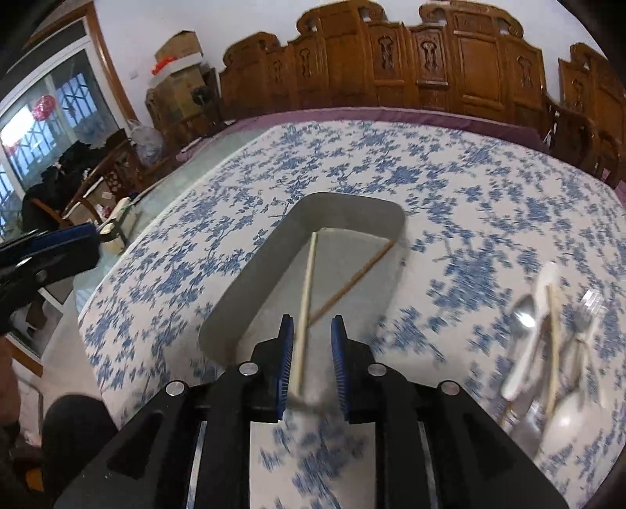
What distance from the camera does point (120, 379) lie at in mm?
220

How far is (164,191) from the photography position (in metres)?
0.608

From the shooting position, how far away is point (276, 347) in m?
0.094

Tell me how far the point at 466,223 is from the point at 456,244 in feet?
0.145

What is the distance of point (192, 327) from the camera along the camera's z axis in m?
0.254

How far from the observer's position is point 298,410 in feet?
0.565

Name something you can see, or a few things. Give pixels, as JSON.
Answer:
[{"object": "red window ornament", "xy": [44, 109]}]

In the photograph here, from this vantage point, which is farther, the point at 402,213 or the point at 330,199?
the point at 330,199

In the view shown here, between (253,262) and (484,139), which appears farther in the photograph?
(484,139)

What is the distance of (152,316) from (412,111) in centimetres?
119.8

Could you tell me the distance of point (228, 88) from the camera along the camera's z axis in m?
1.408

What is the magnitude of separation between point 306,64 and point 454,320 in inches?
58.90

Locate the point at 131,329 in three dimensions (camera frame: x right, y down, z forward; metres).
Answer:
(-0.267, 0.097, 0.274)

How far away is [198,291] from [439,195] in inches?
13.98

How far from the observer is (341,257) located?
265 mm

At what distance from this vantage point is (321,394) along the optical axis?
0.178 m

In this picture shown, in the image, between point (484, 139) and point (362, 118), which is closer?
point (484, 139)

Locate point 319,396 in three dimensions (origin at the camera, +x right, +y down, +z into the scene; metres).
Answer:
(0.007, 0.108, 0.177)
